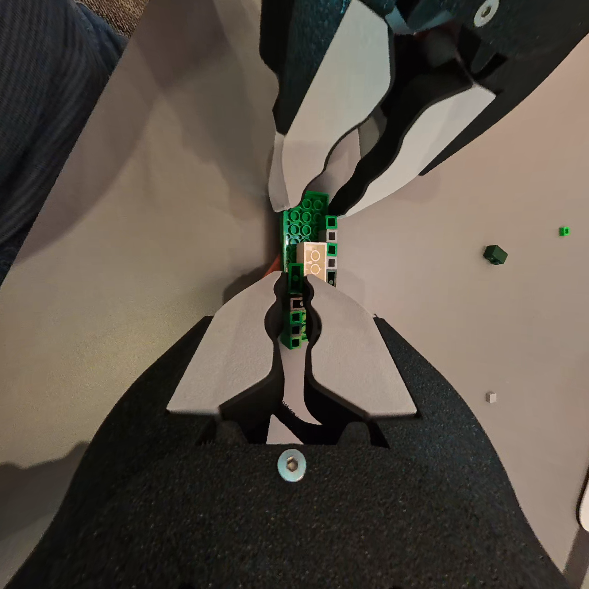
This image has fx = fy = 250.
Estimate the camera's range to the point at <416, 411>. 6.4 cm.
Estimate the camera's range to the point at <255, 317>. 9.4 cm.
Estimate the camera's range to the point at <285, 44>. 7.1 cm.
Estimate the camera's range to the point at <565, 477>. 26.9 cm.
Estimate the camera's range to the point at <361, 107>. 8.9 cm.
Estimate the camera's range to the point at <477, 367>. 22.3 cm.
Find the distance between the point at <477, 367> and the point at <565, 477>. 19.2 cm.
